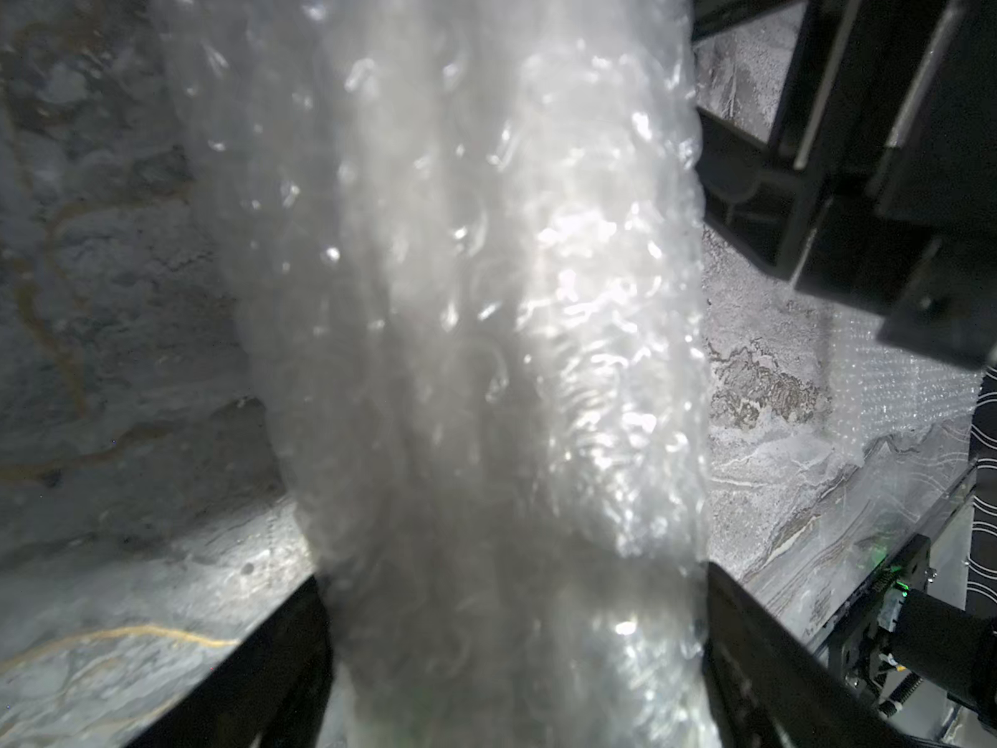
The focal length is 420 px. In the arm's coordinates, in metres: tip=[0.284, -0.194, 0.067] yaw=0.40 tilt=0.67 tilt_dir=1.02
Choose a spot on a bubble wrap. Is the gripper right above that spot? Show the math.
Bubble wrap: pixel (447, 191)
Spot straight below the gripper: (525, 593)
Gap right in the picture ≈ -0.026 m
Gap up in the picture ≈ 0.075 m
Picture right, in the arm's axes = (cos(yaw), sin(yaw)) = (cos(0.40), sin(0.40)) = (0.921, 0.389)
Picture up, in the arm's axes = (-sin(yaw), cos(yaw)) = (-0.389, 0.921)
Move = gap right * picture right + gap up * picture up = -0.026 * (0.921, 0.389) + 0.075 * (-0.389, 0.921) = (-0.053, 0.059) m
Target = tip + move = (0.284, -0.194) + (-0.053, 0.059) = (0.231, -0.135) m
Distance to move = sqrt((-0.053)^2 + 0.059^2) = 0.079 m
Lined up (within 0.02 m)? 0.079 >= 0.02, so no
